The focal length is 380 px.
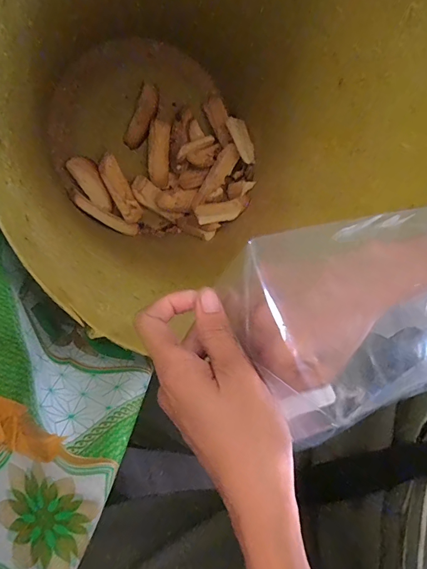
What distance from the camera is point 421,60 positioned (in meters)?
0.39

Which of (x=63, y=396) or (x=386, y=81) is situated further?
(x=386, y=81)

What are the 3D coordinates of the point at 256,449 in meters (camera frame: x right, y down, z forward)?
(0.021, 0.081, 0.184)

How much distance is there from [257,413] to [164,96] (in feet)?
2.31

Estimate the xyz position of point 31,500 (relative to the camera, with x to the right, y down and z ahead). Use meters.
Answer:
(-0.090, 0.107, 0.187)

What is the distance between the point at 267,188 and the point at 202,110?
22.5 centimetres

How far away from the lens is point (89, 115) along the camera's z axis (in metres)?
0.70

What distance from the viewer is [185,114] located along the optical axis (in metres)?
0.73

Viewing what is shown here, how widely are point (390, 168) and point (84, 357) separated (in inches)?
16.00

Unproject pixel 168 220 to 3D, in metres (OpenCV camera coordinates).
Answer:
(-0.095, -0.134, 0.797)

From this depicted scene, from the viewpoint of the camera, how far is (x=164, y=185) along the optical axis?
30.21 inches

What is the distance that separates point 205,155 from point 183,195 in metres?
0.09

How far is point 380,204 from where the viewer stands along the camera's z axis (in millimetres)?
479

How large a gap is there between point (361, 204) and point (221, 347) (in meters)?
0.38

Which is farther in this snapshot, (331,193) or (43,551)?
(331,193)

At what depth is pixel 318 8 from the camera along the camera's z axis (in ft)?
1.45

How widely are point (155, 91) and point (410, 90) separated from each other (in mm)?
477

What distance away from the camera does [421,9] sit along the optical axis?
0.36m

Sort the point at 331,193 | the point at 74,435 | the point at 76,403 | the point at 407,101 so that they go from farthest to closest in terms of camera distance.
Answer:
1. the point at 331,193
2. the point at 407,101
3. the point at 76,403
4. the point at 74,435

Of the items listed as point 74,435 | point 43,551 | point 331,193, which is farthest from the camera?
point 331,193

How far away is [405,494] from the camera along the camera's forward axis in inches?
11.87

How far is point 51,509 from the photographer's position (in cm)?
19.3

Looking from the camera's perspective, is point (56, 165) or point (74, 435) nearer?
point (74, 435)
